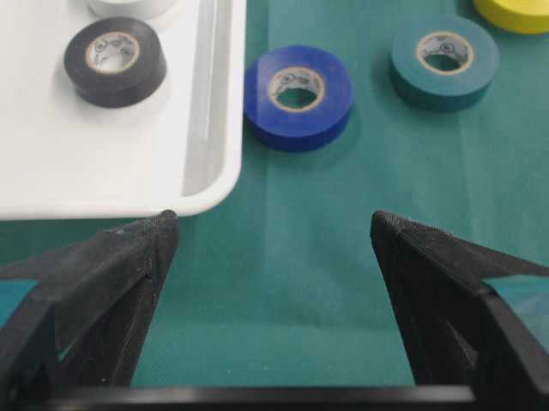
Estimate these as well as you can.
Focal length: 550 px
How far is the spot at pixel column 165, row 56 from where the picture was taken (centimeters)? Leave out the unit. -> 39.6
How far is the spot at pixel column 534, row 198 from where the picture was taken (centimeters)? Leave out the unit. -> 33.1
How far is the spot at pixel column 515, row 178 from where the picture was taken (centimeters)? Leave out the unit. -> 33.8
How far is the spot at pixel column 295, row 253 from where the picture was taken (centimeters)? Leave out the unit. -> 32.3
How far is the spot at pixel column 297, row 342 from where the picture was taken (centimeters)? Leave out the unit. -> 30.0
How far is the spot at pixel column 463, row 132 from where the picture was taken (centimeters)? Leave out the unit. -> 35.5
